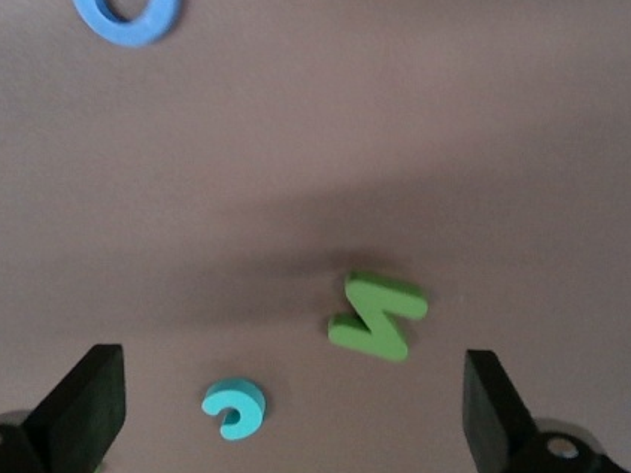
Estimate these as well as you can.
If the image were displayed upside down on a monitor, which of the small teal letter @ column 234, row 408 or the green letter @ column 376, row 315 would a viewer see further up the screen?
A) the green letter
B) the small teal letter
B)

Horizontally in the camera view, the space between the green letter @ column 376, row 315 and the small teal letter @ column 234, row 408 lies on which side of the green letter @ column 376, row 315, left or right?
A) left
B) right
A)

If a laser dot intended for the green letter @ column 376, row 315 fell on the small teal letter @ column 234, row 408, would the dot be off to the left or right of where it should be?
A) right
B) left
B)

